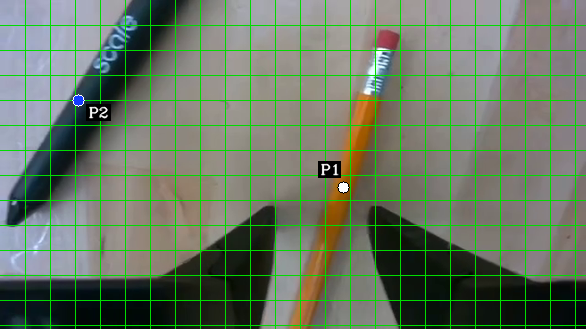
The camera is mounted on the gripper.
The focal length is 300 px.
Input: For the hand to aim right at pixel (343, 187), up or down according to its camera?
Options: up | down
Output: up
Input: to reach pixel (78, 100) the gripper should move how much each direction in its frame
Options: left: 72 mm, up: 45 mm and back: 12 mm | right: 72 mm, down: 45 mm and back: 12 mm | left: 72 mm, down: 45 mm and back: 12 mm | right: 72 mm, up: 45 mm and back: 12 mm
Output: left: 72 mm, up: 45 mm and back: 12 mm
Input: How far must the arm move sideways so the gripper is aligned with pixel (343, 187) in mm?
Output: right: 6 mm
